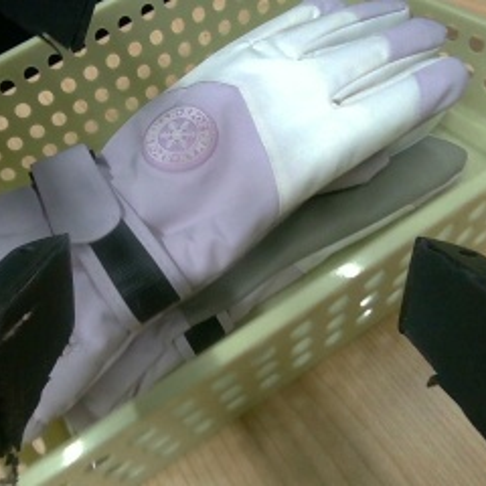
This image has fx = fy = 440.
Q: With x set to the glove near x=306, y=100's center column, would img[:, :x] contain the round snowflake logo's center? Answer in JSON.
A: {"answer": "yes"}
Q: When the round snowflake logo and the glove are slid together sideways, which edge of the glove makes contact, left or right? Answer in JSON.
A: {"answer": "left"}
